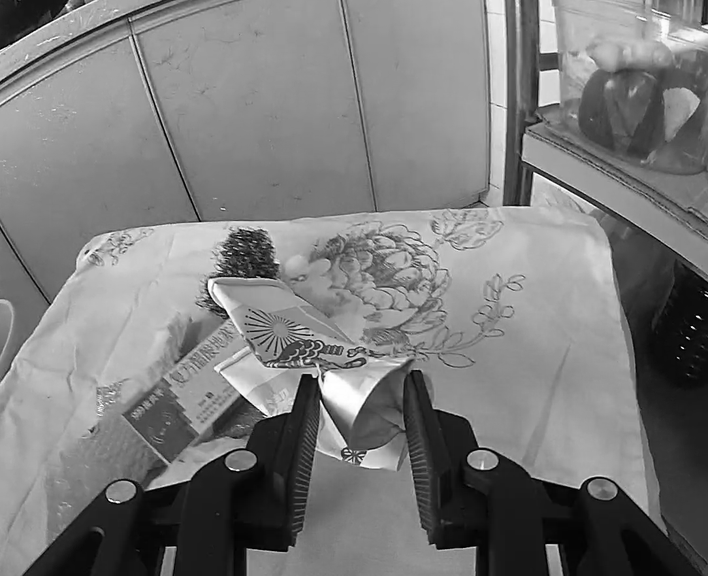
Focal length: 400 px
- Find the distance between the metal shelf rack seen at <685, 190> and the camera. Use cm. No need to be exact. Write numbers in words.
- twenty-six centimetres
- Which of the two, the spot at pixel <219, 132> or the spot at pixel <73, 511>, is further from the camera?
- the spot at pixel <219, 132>
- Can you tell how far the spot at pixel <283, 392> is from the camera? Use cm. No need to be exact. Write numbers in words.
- thirteen centimetres
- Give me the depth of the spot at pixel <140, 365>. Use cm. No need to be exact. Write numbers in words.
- twenty-seven centimetres
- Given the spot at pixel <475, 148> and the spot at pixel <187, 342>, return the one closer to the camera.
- the spot at pixel <187, 342>
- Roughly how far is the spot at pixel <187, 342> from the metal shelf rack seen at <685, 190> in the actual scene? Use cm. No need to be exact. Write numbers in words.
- forty-four centimetres
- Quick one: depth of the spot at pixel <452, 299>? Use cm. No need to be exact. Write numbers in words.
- twenty-eight centimetres
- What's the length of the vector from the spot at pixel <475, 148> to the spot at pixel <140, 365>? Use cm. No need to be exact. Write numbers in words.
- one hundred centimetres
